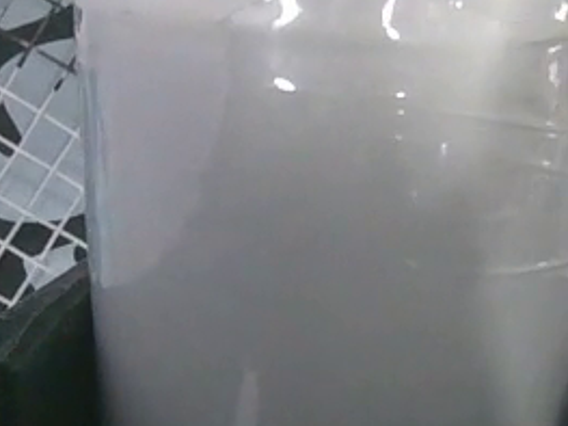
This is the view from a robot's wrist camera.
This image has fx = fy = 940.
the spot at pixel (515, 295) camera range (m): 0.093
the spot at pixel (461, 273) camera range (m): 0.090
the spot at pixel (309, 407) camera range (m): 0.095
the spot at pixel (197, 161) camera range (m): 0.090
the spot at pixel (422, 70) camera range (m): 0.083
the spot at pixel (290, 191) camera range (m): 0.087
